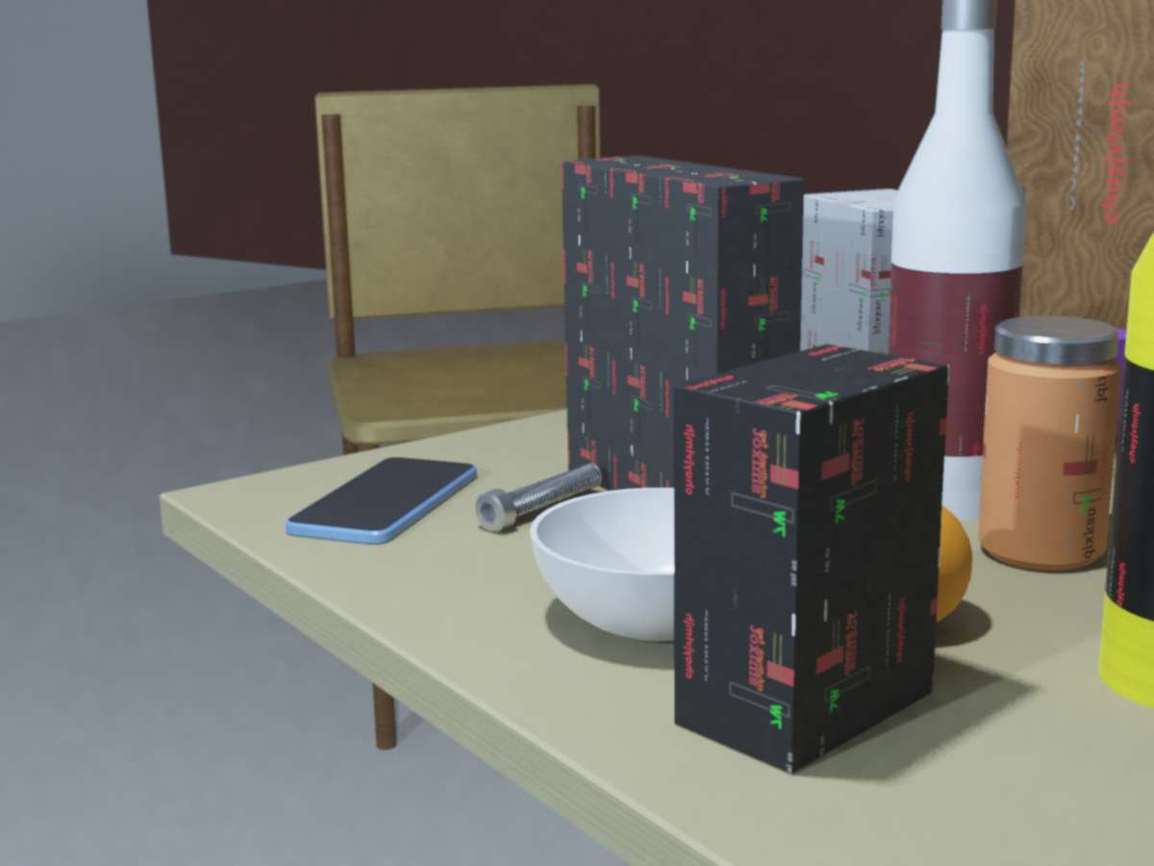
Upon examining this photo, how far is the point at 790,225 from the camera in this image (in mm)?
828

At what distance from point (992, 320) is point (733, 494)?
334mm

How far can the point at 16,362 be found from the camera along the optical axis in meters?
4.332

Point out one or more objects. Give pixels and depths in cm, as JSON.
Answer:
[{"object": "box", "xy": [806, 547], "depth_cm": 57.8}]

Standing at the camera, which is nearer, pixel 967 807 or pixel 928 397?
pixel 967 807

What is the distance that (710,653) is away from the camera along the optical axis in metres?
0.620

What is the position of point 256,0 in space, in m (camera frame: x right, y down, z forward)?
(-1.218, -1.641, 5.639)

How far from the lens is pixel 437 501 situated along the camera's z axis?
36.67 inches

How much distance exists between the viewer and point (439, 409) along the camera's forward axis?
6.381 ft

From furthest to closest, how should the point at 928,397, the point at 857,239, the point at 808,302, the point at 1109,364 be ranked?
1. the point at 808,302
2. the point at 857,239
3. the point at 1109,364
4. the point at 928,397

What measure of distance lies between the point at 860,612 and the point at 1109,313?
0.852 m

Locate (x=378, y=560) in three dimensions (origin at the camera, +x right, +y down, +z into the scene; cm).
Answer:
(-11.3, 7.2, 84.5)

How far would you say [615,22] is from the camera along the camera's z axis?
15.866ft

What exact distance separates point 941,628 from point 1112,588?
98mm

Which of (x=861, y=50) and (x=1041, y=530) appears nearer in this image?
(x=1041, y=530)

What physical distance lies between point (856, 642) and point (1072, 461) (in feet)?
0.774

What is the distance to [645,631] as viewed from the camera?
2.321 feet

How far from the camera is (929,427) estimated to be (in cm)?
62.5
